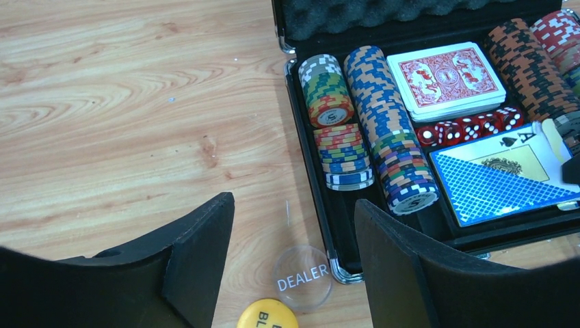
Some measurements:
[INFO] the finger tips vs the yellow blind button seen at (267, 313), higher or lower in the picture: higher
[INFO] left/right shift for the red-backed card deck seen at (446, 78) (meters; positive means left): -0.14
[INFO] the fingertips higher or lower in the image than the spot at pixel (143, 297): higher
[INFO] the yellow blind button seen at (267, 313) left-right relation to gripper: left
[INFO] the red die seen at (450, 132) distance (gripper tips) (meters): 0.18
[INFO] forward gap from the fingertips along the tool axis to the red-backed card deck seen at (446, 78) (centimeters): 16
